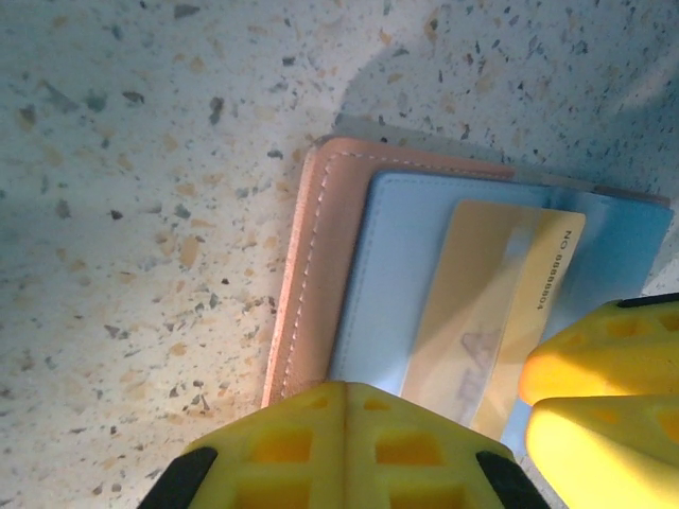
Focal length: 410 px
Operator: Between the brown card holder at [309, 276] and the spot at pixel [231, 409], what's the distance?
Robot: About 3.5 centimeters.
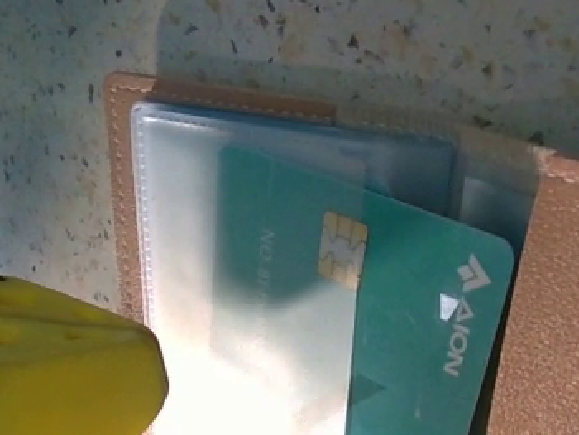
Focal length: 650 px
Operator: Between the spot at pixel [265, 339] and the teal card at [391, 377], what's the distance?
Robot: About 2.8 centimeters.
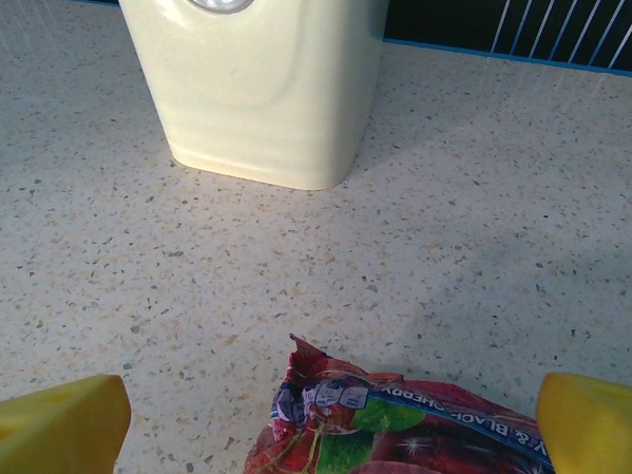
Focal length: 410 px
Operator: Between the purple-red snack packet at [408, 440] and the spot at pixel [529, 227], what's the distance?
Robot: About 16.2 centimeters.
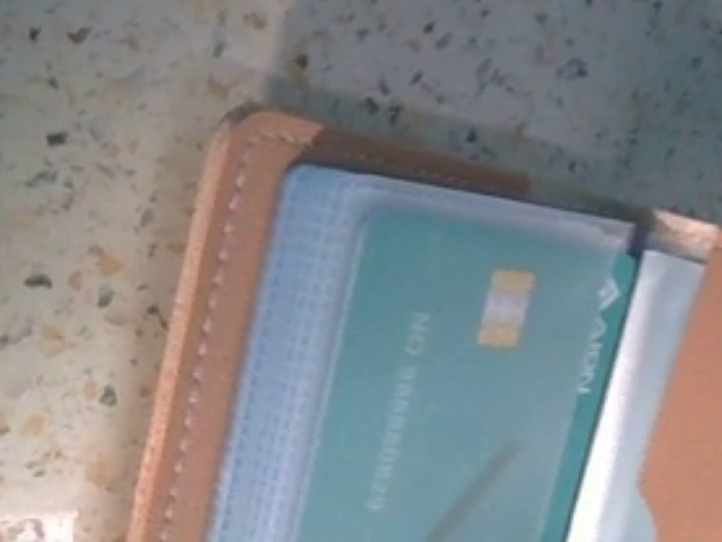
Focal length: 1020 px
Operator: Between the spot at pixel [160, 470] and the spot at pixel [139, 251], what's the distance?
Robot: About 2.8 centimeters.
